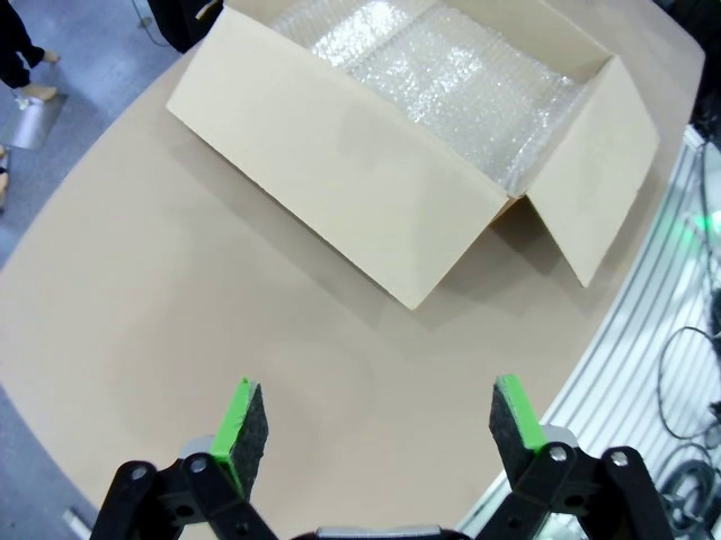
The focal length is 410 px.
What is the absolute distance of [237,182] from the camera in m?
0.408

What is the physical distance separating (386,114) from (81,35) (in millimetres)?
2215

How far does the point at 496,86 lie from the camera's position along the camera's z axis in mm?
436

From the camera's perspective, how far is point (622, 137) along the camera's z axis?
0.351 m

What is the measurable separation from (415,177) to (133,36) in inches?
76.68

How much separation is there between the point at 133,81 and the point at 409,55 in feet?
5.161

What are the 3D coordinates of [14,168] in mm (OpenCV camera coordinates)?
(-1606, -502, 1351)

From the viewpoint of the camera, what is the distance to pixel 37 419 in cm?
34.4

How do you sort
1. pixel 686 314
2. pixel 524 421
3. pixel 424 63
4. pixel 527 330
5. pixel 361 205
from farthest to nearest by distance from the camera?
pixel 686 314
pixel 424 63
pixel 527 330
pixel 361 205
pixel 524 421

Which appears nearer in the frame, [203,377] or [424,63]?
[203,377]

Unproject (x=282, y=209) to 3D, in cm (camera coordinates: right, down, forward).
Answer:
(-7.9, -6.7, 40.5)

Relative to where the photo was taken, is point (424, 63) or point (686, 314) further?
point (686, 314)

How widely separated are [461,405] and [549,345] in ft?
0.373

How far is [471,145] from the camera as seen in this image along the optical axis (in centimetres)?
41.5

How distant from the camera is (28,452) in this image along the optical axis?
3.728ft

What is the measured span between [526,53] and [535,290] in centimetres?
31.2

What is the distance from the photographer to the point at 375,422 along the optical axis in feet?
1.217

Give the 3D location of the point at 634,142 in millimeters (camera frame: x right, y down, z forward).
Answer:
(303, -148, 363)

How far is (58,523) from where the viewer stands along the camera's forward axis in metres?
1.086

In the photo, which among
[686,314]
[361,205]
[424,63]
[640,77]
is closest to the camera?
[361,205]

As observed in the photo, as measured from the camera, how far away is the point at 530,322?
397 mm

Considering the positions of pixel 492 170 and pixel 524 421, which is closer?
pixel 524 421

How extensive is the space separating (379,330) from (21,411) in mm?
435
